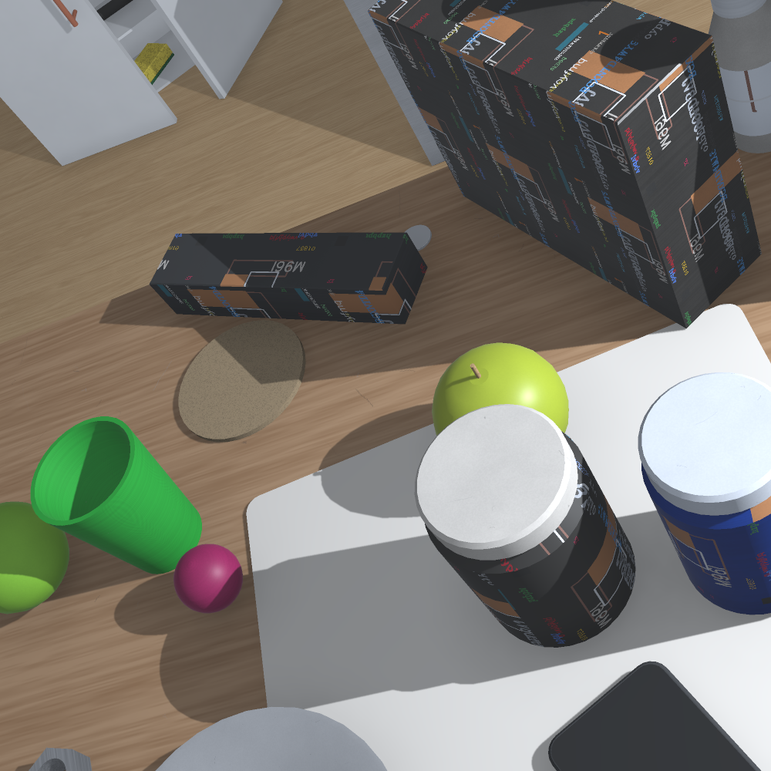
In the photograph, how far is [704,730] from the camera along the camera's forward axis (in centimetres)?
48.1

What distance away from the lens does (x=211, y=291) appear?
755 millimetres

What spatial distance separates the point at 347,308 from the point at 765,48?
29.4 cm

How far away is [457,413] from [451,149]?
209 mm

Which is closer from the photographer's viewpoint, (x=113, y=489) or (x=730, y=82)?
(x=730, y=82)

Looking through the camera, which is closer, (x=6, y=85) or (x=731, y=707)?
(x=731, y=707)

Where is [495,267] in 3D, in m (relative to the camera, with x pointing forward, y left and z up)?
(0.701, -0.071, 0.076)

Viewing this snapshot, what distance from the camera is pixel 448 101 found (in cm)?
63.4

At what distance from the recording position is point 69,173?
232.2 cm

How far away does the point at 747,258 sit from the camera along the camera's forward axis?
612 mm

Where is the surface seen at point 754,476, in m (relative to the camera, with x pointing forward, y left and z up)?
(0.421, -0.143, -0.035)

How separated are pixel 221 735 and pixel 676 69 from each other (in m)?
0.402

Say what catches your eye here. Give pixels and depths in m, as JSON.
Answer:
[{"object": "coin", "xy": [419, 236], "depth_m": 0.743}, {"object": "box", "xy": [587, 136], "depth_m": 0.526}]

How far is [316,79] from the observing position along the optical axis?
7.024 ft

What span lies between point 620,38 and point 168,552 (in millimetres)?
386

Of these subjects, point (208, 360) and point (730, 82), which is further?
point (208, 360)

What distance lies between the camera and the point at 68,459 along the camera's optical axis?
0.651m

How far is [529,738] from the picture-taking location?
0.520 metres
